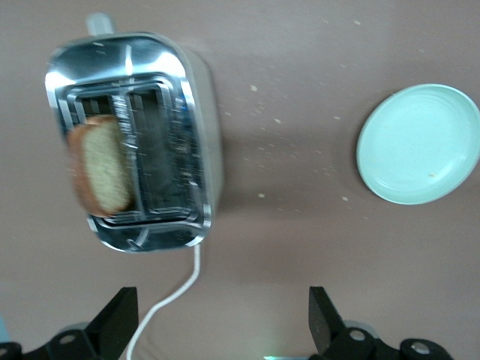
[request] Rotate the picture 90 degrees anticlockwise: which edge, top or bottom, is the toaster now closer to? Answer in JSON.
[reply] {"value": "bottom"}
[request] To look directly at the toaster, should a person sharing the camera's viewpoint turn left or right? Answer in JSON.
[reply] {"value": "left"}
